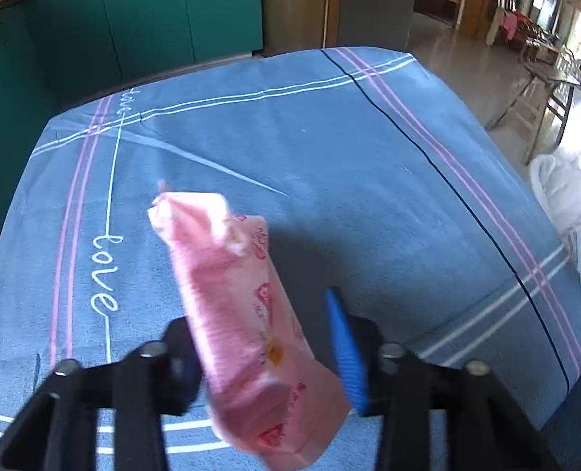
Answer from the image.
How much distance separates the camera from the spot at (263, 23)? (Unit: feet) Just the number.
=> 4.7
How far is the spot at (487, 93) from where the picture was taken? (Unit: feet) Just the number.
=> 5.2
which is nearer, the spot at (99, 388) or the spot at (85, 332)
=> spot at (99, 388)
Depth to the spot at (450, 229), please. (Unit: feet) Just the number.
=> 0.7
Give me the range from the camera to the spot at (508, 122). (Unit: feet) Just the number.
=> 4.4
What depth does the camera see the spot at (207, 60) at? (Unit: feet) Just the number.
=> 4.8
